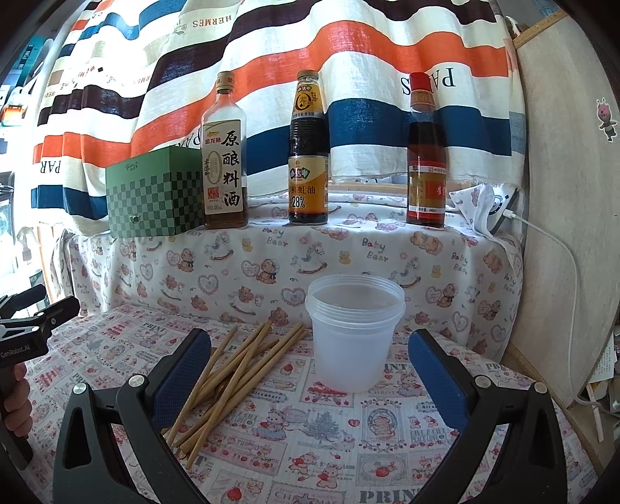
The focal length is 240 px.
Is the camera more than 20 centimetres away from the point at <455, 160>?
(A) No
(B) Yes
(B)
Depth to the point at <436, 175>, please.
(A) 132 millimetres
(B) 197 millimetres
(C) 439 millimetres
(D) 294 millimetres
(D)
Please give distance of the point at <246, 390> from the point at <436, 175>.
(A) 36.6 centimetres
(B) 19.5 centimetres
(A)
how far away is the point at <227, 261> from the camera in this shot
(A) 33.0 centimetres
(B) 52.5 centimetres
(A)
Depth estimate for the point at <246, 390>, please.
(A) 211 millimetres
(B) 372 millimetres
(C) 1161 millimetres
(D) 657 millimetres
(A)
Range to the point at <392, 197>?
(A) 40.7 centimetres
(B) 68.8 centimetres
(A)
